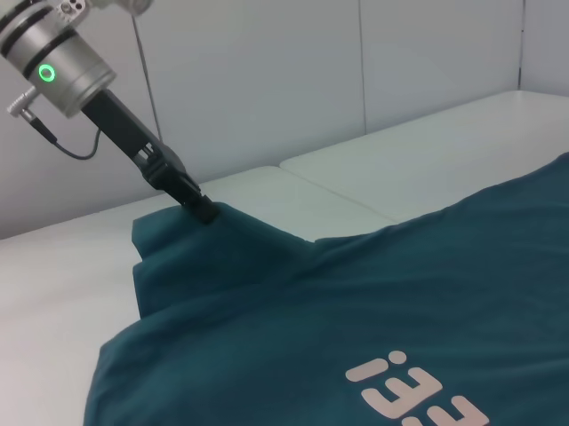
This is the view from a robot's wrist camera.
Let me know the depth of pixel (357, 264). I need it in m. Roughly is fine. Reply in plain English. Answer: From the viewpoint of this photo, pixel (357, 264) is 0.59 m away.
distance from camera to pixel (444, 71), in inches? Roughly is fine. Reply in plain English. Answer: From where the picture was taken, pixel (444, 71) is about 47 in away.
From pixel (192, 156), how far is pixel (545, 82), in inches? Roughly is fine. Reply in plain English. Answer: The 3D distance between pixel (192, 156) and pixel (545, 82) comes to 32 in.
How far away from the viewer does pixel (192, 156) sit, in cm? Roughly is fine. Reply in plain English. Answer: From where the picture was taken, pixel (192, 156) is about 98 cm away.
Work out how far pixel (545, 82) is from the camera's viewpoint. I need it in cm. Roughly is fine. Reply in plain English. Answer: Pixel (545, 82) sits 121 cm from the camera.
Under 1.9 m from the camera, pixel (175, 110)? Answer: yes
